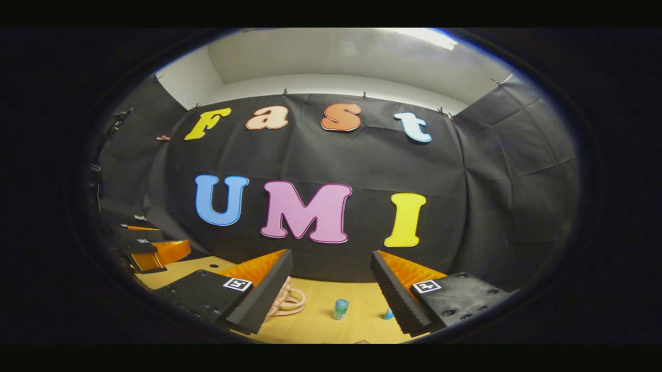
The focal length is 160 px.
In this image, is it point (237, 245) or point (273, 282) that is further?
point (237, 245)

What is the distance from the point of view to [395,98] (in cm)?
68.6

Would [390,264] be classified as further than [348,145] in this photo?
No

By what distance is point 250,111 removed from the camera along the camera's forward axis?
0.60 metres

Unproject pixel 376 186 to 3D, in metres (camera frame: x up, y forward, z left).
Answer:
(0.053, 0.603, -0.177)

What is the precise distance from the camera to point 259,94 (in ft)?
1.96

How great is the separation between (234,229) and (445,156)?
3.701ft

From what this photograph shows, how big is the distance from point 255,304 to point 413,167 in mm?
714

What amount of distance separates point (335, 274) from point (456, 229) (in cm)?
65.6

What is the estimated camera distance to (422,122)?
2.029 ft

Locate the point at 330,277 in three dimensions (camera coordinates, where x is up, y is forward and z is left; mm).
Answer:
(-399, 611, 5)

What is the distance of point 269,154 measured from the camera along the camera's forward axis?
63.3 centimetres

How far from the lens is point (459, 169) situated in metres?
0.59

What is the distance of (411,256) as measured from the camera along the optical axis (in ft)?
1.92

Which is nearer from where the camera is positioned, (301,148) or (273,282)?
(273,282)

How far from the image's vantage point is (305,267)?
1.997ft

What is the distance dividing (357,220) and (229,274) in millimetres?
547

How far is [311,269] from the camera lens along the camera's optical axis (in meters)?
0.61

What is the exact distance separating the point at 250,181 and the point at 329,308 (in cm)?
70.8

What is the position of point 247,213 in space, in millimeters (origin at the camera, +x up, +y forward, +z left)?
(-77, 628, 375)

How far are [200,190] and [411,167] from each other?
1010mm
